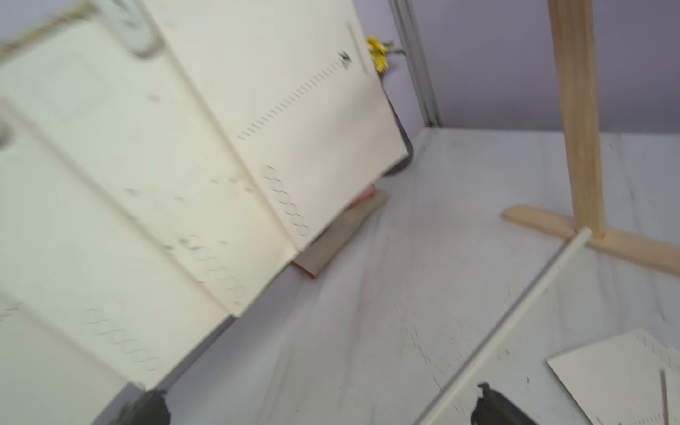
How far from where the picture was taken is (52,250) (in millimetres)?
128

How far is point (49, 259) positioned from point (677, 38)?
747 millimetres

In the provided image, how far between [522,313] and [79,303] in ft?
1.369

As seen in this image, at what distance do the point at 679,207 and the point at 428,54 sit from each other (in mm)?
552

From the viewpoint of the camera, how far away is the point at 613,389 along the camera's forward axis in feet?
0.994

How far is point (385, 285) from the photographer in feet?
1.709

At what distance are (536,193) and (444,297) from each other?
23.0cm

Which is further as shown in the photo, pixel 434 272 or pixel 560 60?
pixel 434 272

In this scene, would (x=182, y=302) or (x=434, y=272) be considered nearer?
(x=182, y=302)

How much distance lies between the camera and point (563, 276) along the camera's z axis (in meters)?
0.408

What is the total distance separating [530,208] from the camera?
19.43 inches

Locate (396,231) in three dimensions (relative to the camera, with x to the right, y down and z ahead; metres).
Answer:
(0.107, 0.036, 0.606)

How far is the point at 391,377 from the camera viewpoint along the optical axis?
1.328ft

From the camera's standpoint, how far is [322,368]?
457 mm

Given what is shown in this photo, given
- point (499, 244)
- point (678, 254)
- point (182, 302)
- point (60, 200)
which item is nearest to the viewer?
point (60, 200)

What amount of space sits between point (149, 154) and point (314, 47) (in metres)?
0.100

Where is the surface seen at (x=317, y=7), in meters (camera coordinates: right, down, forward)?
(-0.013, -0.101, 0.172)

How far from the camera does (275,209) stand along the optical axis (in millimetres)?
185

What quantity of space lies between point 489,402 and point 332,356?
413 millimetres

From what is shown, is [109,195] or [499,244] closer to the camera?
[109,195]

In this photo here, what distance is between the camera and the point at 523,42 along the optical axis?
24.64 inches

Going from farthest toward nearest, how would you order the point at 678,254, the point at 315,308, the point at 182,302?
1. the point at 315,308
2. the point at 678,254
3. the point at 182,302

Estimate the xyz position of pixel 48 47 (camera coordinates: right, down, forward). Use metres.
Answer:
(-0.109, -0.058, 0.115)
